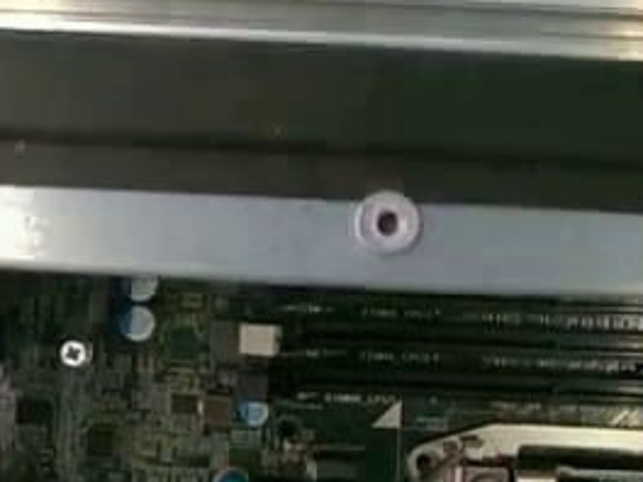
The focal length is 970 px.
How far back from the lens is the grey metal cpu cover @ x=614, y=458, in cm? about 23.0 cm
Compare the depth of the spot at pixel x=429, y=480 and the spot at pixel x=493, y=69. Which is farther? the spot at pixel x=429, y=480
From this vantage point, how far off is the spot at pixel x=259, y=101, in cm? about 7.3 cm
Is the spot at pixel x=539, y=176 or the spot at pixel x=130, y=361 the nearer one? the spot at pixel x=539, y=176
